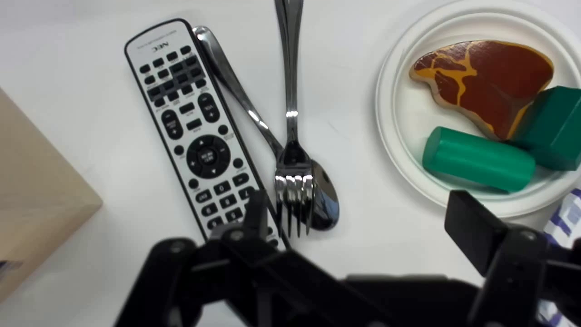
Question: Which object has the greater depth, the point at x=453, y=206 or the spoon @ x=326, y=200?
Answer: the spoon @ x=326, y=200

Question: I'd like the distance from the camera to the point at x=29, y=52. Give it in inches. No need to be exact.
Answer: 10 in

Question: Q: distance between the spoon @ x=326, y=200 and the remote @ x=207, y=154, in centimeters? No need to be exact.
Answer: 9 cm

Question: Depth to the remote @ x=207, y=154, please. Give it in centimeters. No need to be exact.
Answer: 22 cm

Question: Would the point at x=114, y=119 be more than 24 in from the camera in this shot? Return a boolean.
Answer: false

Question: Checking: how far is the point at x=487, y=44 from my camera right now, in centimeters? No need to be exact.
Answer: 23 cm

